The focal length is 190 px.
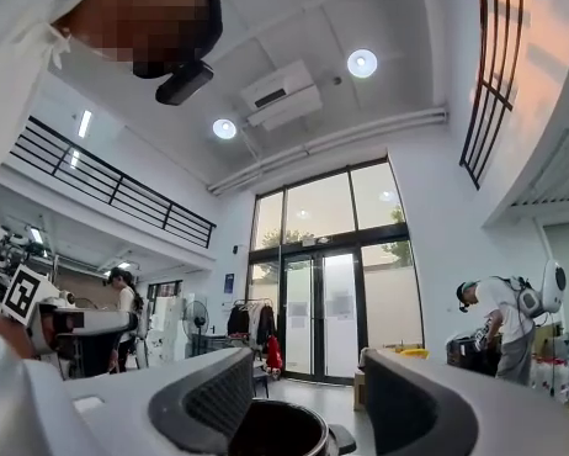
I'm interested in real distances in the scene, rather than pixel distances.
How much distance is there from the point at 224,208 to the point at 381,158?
4.693 metres

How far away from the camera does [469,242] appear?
2105 millimetres

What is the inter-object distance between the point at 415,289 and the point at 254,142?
5306 mm

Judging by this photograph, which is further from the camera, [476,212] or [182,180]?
[182,180]

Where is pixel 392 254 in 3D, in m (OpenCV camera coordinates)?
(1.927, 0.429, 2.981)

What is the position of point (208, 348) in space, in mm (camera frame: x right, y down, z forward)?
(-1713, 2518, 3397)

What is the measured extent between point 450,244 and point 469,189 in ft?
3.826

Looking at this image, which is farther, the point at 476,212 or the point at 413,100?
the point at 413,100

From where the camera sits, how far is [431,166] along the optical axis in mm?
2962

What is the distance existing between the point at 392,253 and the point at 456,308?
142.4cm

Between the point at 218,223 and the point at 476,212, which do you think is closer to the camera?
the point at 476,212

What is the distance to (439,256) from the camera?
7.612 ft

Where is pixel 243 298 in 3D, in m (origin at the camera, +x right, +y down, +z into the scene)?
(-1.011, 1.657, 4.191)

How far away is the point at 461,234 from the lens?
7.318 feet

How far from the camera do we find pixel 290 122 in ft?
16.155

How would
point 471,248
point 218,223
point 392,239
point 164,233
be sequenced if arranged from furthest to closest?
point 218,223 → point 164,233 → point 392,239 → point 471,248

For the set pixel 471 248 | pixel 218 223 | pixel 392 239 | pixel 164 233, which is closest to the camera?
pixel 471 248

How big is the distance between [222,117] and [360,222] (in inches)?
181.99

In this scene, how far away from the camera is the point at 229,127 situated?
4280 millimetres

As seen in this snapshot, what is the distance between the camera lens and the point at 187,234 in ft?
16.413

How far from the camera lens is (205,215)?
5.700 meters

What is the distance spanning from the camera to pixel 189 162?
212.20 inches

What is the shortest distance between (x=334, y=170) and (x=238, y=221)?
9.585 feet
